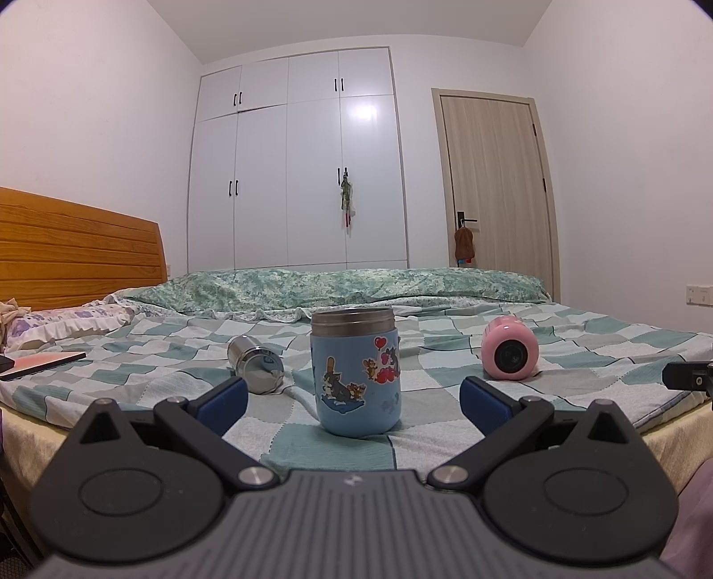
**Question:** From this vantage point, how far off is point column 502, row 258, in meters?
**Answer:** 2.328 m

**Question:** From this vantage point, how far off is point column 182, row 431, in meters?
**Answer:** 0.073 m

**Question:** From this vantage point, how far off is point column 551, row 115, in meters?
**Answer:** 2.086 m

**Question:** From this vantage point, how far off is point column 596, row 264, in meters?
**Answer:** 1.851 m

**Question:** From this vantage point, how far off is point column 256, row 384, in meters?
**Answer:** 0.400 m

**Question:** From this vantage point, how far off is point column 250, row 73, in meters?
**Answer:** 2.356 m

